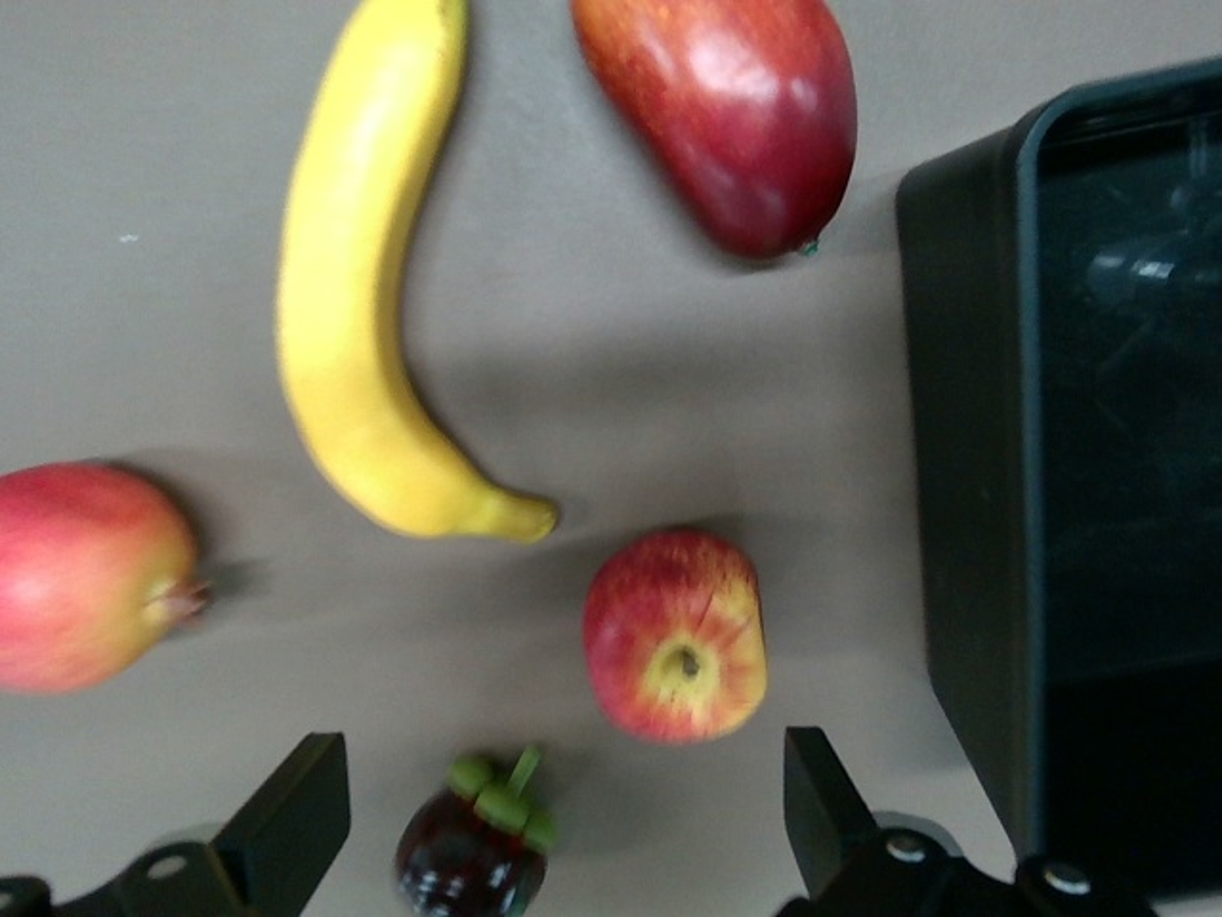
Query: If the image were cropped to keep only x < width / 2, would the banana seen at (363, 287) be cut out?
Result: No.
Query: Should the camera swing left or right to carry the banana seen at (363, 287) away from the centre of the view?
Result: Right.
